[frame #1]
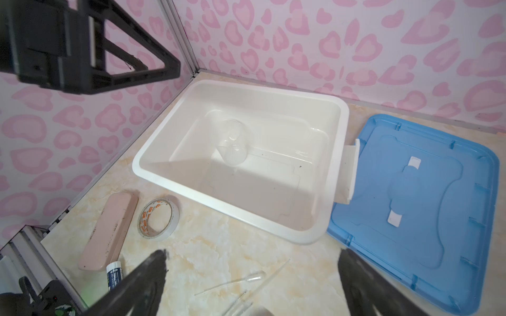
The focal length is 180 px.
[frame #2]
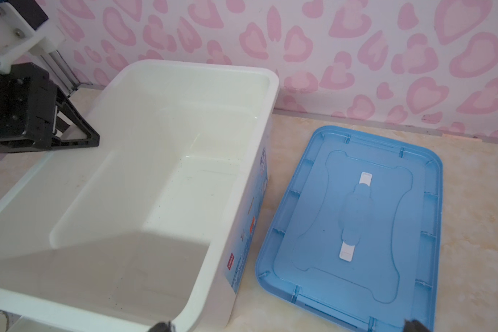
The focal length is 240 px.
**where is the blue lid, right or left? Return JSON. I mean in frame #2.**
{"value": "right"}

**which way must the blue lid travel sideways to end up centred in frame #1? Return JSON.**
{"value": "left"}

